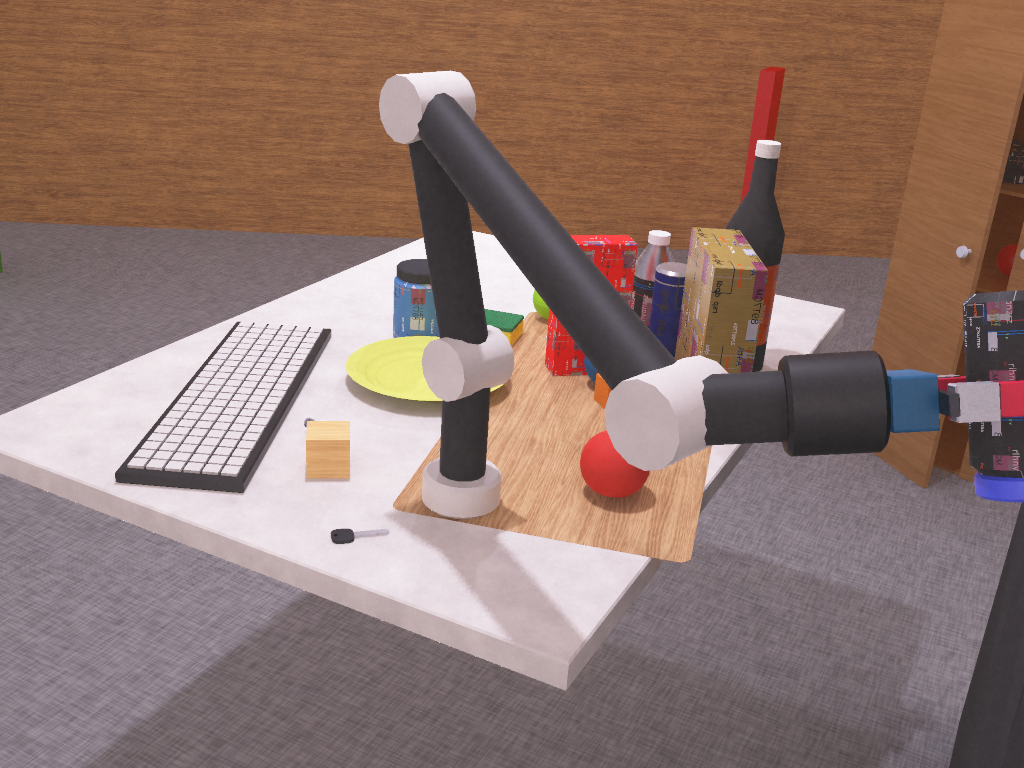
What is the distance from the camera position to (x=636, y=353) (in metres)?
0.73

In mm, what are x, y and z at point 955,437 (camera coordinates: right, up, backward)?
(1181, -142, -2969)

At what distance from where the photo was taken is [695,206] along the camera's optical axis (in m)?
4.39

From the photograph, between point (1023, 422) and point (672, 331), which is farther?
point (672, 331)

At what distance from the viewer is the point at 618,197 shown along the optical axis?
14.276 ft

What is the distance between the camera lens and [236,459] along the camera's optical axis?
1.15 metres

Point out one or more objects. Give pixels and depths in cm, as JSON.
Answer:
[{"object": "block", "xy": [328, 449], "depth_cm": 114.3}, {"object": "key", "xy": [350, 535], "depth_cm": 105.1}]

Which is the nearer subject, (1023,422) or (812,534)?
(1023,422)

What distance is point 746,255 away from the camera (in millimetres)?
1301

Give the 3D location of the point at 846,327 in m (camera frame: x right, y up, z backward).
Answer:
(1.121, 0.189, -3.735)

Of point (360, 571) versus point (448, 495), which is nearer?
point (360, 571)

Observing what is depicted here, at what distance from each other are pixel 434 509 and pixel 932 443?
1.89 m

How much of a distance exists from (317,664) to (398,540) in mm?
988

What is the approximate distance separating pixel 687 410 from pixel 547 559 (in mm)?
390

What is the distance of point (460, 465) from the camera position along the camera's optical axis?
1.09 m

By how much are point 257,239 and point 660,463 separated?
372.1 centimetres

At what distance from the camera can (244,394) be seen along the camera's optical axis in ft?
4.24

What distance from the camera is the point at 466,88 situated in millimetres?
1017
